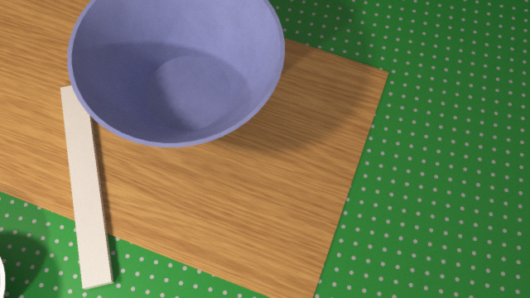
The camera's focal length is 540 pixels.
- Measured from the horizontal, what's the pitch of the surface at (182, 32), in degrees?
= 60
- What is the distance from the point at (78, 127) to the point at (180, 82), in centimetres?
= 12.6
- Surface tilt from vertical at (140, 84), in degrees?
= 30
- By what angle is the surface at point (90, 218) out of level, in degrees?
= 0
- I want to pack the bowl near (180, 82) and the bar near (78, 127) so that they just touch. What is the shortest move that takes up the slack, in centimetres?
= 5.0
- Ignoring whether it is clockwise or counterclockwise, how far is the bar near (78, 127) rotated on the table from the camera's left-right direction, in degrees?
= 77
